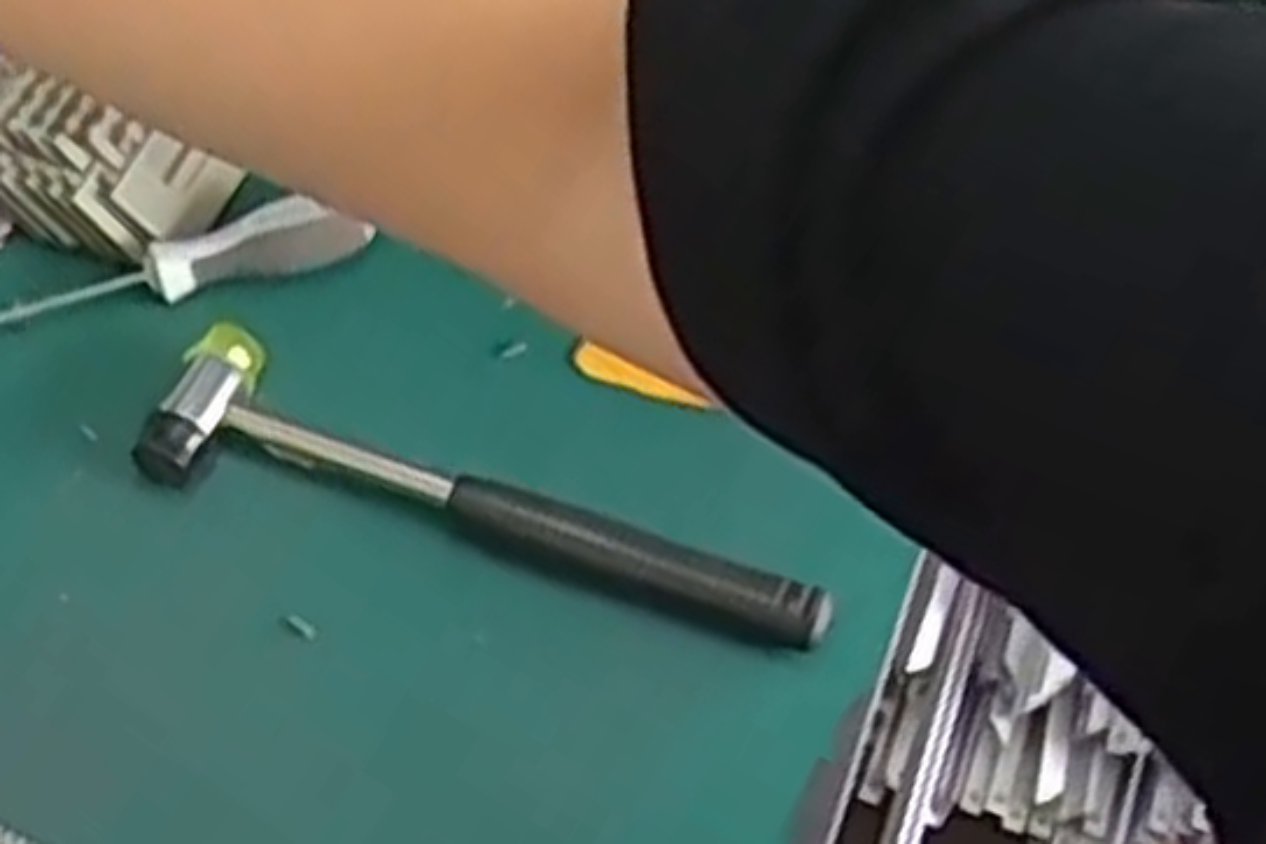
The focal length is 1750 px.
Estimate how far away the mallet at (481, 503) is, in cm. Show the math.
Opposite edges: (181, 362), (812, 648)
Physical span: about 24.0 cm
Apparent span = sqrt((812 - 181)^2 + (648 - 362)^2) = 693 px
Distance from the camera = focal length * physical span / apparent span = 1750 * 24.0 / 693 = 60.6 cm
